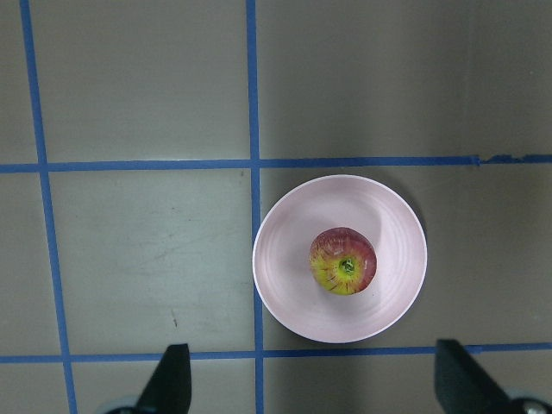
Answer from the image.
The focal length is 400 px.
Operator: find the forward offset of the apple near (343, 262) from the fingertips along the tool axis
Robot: About 246 millimetres.
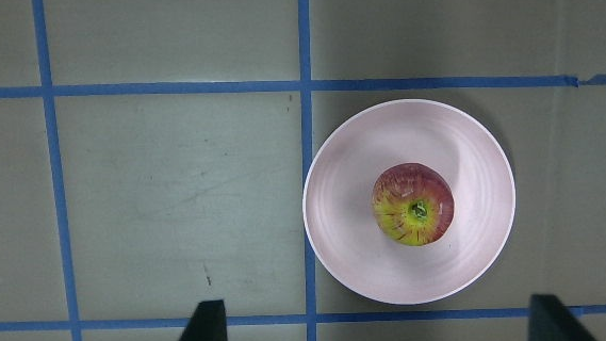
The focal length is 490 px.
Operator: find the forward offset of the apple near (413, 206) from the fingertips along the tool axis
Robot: About 252 millimetres.
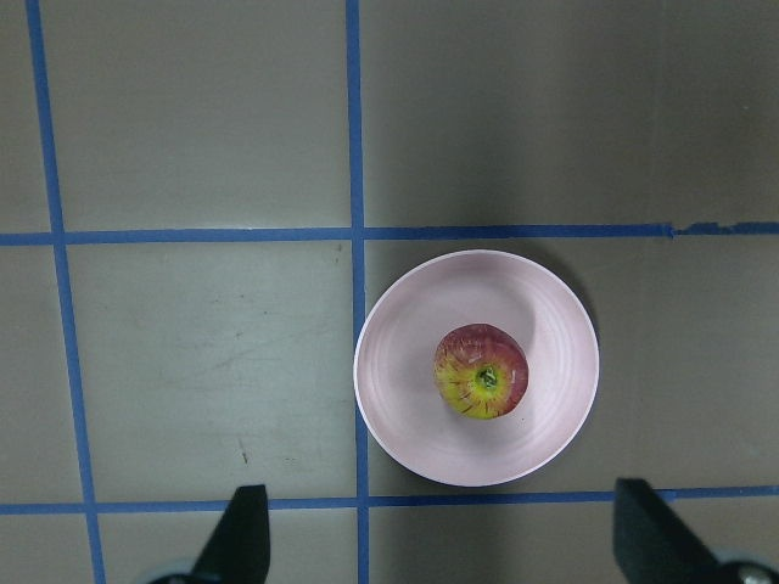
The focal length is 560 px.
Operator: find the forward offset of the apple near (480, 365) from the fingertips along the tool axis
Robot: About 248 millimetres.
